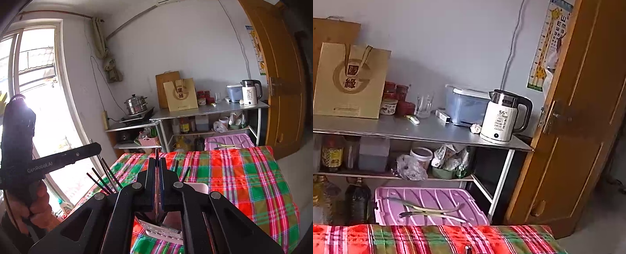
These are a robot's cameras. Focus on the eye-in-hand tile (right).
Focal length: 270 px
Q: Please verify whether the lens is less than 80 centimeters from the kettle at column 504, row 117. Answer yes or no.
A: no
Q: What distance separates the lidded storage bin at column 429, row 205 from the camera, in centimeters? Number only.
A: 131.7
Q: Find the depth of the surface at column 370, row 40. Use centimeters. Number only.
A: 132.7
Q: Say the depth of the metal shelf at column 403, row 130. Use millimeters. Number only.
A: 1145
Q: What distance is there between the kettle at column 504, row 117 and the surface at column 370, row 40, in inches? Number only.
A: 31.6
